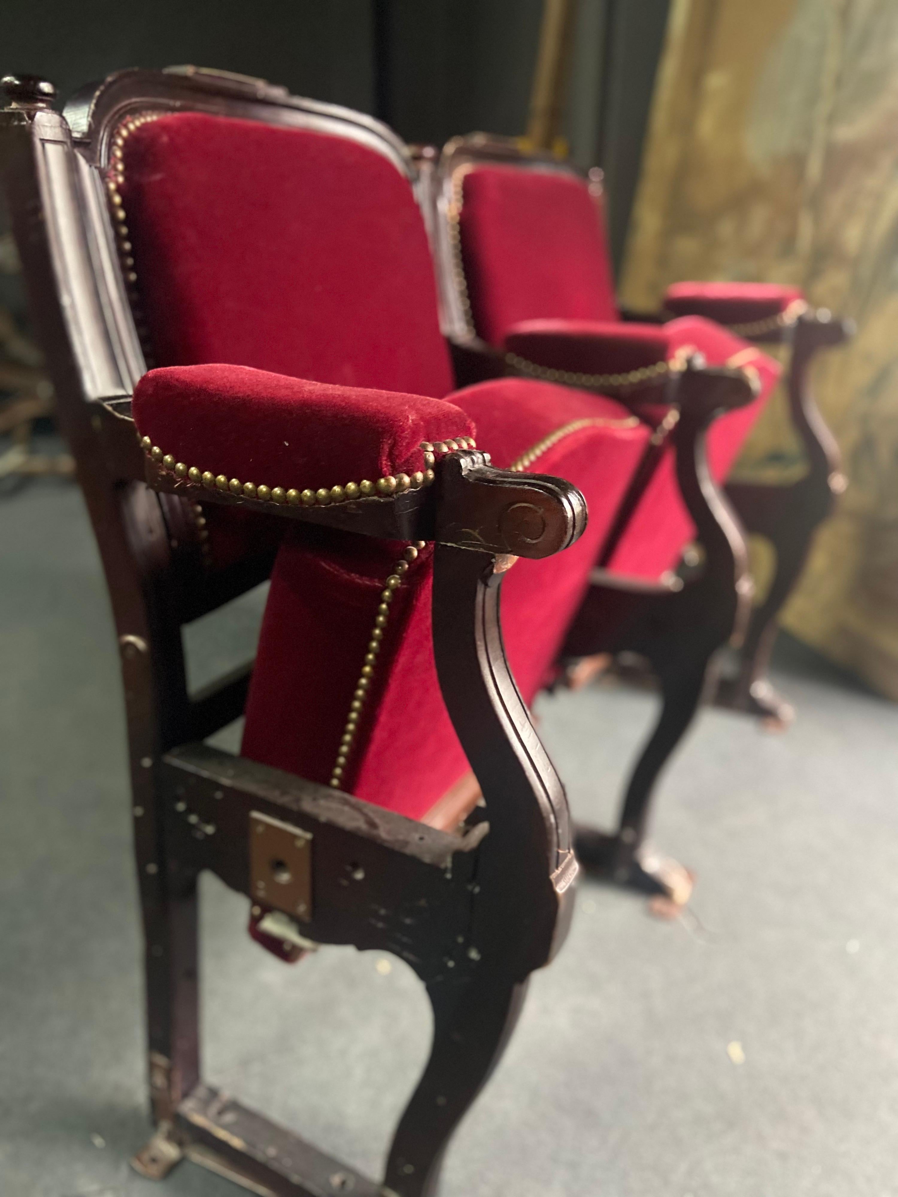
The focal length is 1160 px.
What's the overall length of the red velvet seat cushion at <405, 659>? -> 385 mm
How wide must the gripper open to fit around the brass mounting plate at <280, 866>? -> 52 mm
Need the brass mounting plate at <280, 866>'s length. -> 96 mm
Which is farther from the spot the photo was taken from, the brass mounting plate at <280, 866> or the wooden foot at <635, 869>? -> the wooden foot
